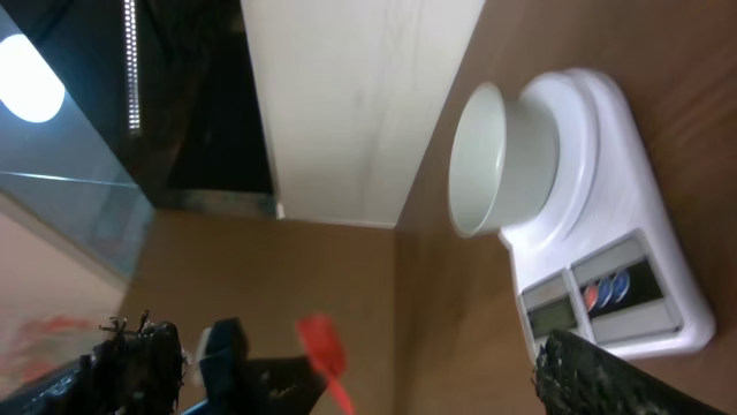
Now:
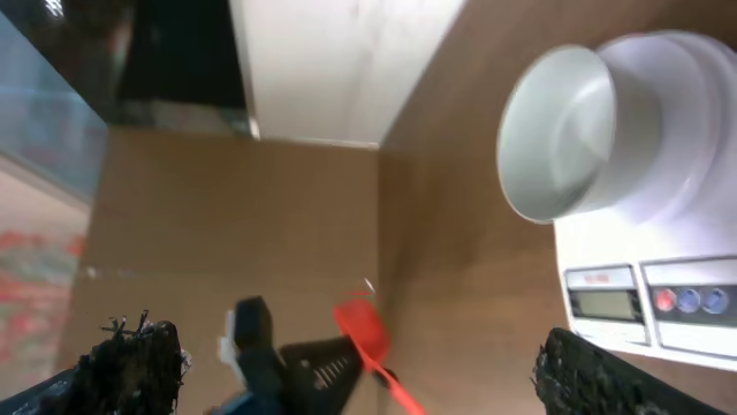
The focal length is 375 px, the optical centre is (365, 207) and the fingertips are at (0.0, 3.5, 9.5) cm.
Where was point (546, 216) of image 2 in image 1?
[476, 225]
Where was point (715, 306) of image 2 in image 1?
[625, 288]
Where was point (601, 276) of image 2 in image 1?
[546, 289]
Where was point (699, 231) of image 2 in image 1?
[602, 223]
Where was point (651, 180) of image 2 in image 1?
[558, 187]
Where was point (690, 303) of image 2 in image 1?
[608, 292]
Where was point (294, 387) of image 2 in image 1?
[250, 394]
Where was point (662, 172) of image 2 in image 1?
[561, 184]
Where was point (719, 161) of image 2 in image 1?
[599, 167]
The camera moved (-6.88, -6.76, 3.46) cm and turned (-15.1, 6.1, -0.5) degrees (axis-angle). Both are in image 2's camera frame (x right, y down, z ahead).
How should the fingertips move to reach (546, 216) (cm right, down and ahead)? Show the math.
Match in image 1: (476, 225)
Lens distortion: small
Corrected for the turn = (476, 225) rotated by (15.1, -6.1, 0.5) degrees = (436, 126)
Shift in x = 436 - 546 = -110 px
Pixels from centre = 436 - 365 = 71 px
Depth = (focal length · move right - pixels from centre · move ahead) / shift = (375 · (-6.88) - 71 · 3.46) / (-110) = (-2580 - 245.66) / (-110) = -2825.66 / (-110) = 25.7 cm
Right of the camera = (x - centre x) · depth / focal length = (546 - 365) · 25.7 / 375 = 12.4 cm
Down from the camera = (y - centre y) · depth / focal length = (216 - 207) · 25.7 / 375 = 0.6 cm
From the fingertips = (right, down, depth) - fingertips = (12.4, 0.6, 25.7) - (0.0, 3.5, 9.5) = (12.4, -2.9, 16.2) cm
Is that point where the fingertips would close? no
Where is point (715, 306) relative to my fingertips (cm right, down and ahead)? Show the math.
Match in image 1: (625, 288)
Lens distortion: small
Corrected for the turn = (625, 288) rotated by (15.1, -6.1, 0.5) degrees = (565, 188)
Shift in x = 565 - 715 = -150 px
Pixels from centre = 565 - 365 = 200 px
Depth = (focal length · move right - pixels from centre · move ahead) / shift = (375 · (-6.88) - 200 · 3.46) / (-150) = (-2580 - 692) / (-150) = -3272 / (-150) = 21.8 cm
Right of the camera ≈ 20.6 cm
Down from the camera ≈ 5.8 cm
From the fingertips = (right, down, depth) - fingertips = (20.6, 5.8, 21.8) - (0.0, 3.5, 9.5) = (20.6, 2.3, 12.3) cm
Is that point where the fingertips would close? no
